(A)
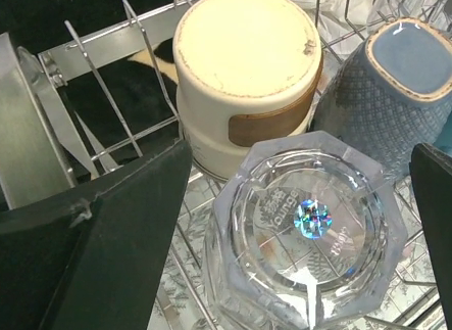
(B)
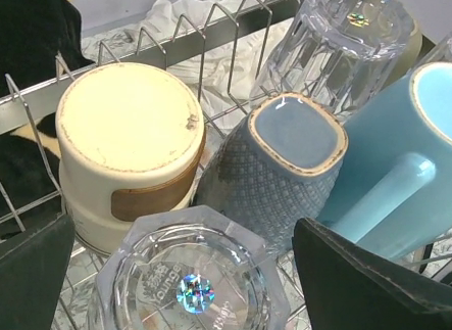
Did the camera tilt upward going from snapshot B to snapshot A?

no

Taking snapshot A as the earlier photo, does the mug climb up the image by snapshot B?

no

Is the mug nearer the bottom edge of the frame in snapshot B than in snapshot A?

yes

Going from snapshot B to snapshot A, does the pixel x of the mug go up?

yes

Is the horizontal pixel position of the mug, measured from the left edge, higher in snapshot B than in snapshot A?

no

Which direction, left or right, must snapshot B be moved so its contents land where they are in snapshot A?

right

